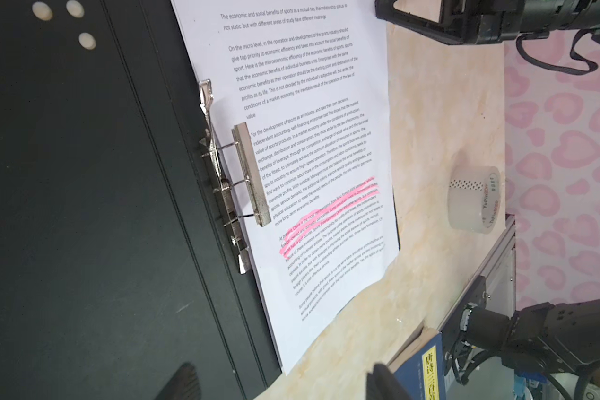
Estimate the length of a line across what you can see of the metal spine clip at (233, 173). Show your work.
Physical size ≈ 3.4 cm
Endpoints: (211, 180), (257, 167)
Apparent size = √((257 − 211)² + (180 − 167)²) = 48 px
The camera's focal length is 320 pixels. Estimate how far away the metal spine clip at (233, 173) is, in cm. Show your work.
Distance from the camera = focal length × physical size ÷ apparent size = 320 × 3.4 ÷ 48 = 22.7 cm
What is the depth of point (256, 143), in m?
0.244
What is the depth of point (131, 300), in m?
0.198
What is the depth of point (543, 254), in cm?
73.7
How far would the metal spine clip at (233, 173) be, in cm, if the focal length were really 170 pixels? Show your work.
Distance from the camera = focal length × physical size ÷ apparent size = 170 × 3.4 ÷ 48 = 12.0 cm
